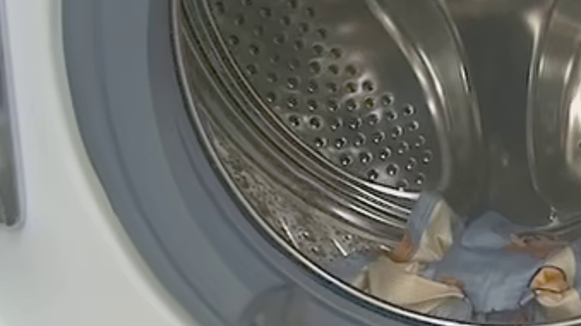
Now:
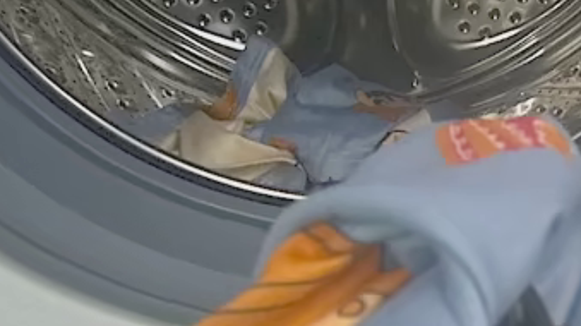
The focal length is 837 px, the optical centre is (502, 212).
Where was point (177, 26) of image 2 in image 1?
[353, 181]
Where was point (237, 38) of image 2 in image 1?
[400, 188]
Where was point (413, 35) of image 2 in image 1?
[550, 176]
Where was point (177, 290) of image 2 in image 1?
out of view
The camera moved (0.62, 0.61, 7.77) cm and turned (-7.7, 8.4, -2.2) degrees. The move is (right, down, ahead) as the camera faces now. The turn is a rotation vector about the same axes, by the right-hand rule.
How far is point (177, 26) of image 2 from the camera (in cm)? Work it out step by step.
In image 1: (353, 181)
Lens distortion: small
Corrected for the turn = (353, 181) rotated by (7.7, -8.4, 2.2) degrees = (222, 55)
Disparity in x = 222 − 177 = 45 px
Pixels from centre = 222 − 502 = -280 px
Depth = (focal length × move right − pixels from centre × move ahead) / disparity = (837 × 0.62 − (-280) × 7.77) / 45 = (518.94 − (-2175.6)) / 45 = 2694.54 / 45 = 59.9 cm
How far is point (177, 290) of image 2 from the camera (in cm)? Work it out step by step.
In image 1: out of view, so can't triangulate
Depth ≈ 28.9 cm
